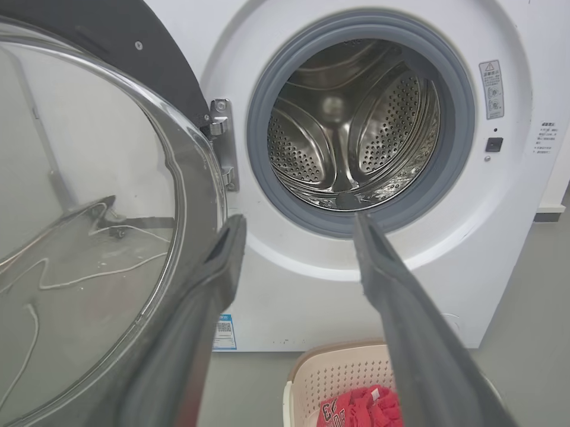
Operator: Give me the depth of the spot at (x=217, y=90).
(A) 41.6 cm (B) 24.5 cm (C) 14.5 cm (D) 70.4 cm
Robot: A
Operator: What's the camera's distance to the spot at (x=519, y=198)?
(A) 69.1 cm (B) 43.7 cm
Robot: B
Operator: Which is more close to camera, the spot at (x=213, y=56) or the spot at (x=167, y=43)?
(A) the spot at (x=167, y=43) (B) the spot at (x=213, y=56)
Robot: A
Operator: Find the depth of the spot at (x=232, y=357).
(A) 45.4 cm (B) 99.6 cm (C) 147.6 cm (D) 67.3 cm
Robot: D
